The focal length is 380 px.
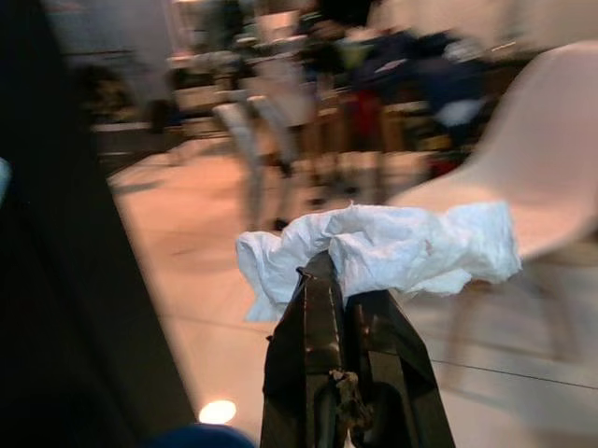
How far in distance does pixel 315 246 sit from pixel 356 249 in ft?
0.069

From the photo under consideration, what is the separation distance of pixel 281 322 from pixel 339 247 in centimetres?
2.4

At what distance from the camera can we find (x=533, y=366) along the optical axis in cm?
94.9

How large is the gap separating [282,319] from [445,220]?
0.049 m

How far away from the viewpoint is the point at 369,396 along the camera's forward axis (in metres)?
0.064

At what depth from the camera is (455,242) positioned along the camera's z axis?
0.294 ft

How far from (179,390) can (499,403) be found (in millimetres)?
727

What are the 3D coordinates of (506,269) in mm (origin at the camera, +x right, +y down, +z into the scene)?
(53, 13, 97)

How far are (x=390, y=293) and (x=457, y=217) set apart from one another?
0.032 m

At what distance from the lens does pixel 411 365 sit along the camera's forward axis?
69 mm

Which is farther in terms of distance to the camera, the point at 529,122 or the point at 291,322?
the point at 529,122

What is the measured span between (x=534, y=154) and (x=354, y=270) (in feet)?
3.129

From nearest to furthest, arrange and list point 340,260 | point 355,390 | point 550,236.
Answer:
point 355,390, point 340,260, point 550,236

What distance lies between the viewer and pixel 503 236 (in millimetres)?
97

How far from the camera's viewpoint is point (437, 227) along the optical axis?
92mm

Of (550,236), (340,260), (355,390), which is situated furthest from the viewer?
(550,236)

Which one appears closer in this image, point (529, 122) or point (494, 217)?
point (494, 217)

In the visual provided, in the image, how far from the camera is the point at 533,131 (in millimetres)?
864

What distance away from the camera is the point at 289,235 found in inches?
4.45

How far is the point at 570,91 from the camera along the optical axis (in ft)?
2.654

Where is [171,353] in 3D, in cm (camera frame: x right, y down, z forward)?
(-28.2, 29.3, 82.0)

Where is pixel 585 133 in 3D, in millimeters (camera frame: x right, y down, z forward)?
(595, -180, 789)

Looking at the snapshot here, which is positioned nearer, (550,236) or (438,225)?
(438,225)
